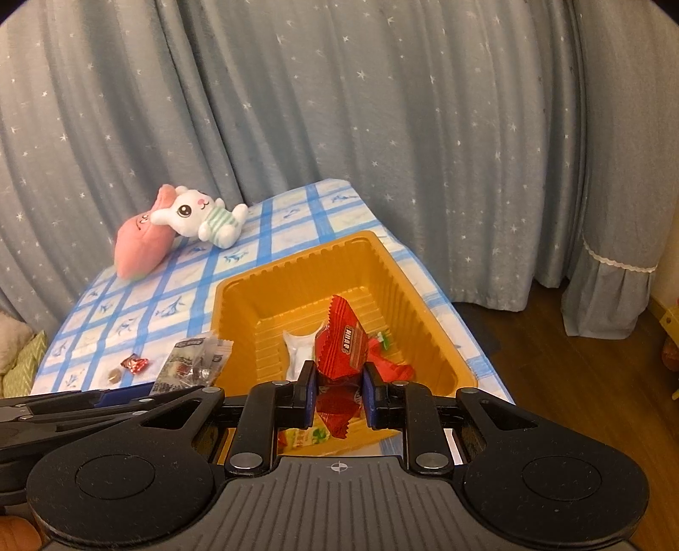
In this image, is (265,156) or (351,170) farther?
(351,170)

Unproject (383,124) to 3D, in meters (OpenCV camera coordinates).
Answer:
(0.124, -0.466, 0.780)

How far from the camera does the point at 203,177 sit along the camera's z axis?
29.36 inches

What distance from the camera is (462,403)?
0.083m

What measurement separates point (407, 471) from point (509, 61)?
108.6 centimetres

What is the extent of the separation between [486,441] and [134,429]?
8.3 centimetres

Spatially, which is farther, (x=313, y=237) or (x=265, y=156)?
(x=265, y=156)

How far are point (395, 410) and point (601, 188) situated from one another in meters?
1.151

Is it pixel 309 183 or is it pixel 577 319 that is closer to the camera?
pixel 309 183

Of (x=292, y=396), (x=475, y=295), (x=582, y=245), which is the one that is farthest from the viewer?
(x=475, y=295)

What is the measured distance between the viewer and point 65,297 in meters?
0.848

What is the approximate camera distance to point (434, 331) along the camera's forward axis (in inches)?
9.88

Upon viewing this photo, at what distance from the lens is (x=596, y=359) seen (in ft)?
3.117

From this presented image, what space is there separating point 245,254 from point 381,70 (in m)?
0.593

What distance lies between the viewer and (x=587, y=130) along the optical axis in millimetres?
758

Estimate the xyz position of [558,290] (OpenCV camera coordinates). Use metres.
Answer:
(1.050, -0.015, 1.259)

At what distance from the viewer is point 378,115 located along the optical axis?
767 mm

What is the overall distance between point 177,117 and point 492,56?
915mm

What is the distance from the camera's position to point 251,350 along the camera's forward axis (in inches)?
14.54

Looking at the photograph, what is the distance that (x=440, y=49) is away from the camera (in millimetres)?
694

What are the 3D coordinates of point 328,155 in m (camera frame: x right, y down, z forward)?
(-0.028, -0.391, 0.837)

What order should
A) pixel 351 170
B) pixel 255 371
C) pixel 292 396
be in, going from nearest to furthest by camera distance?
1. pixel 292 396
2. pixel 255 371
3. pixel 351 170

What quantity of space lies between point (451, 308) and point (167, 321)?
0.438 meters
